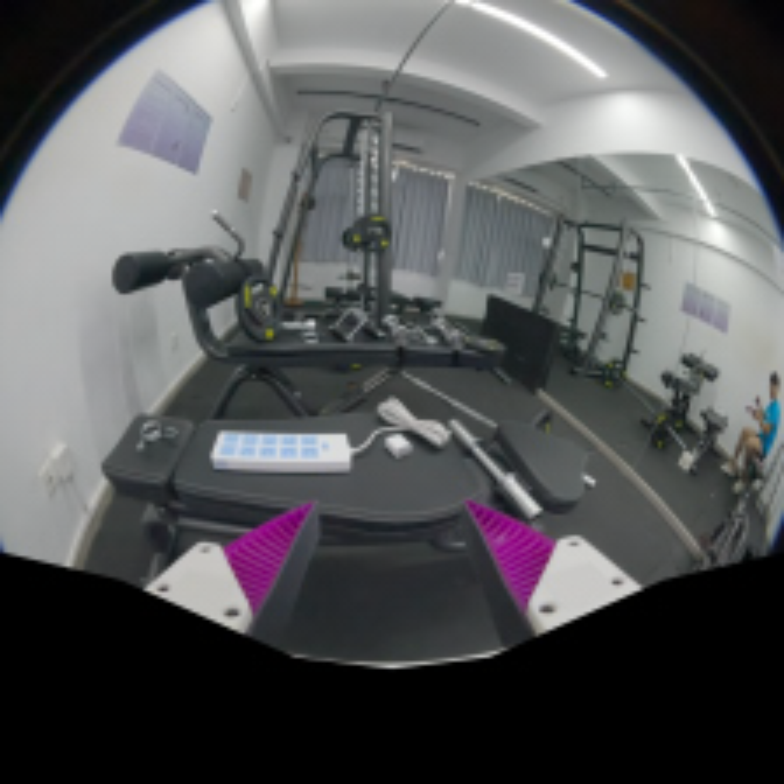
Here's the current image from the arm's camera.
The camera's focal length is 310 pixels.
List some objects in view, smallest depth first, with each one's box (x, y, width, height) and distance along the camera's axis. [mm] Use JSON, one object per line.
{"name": "white power strip", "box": [210, 430, 144, 42], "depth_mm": 569}
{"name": "black weight bench", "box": [102, 413, 486, 165], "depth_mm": 586}
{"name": "silver metal bar", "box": [448, 420, 94, 102], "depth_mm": 687}
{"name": "grey curtain", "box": [301, 161, 147, 115], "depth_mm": 4170}
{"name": "grey curtain", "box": [455, 186, 98, 112], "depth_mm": 4695}

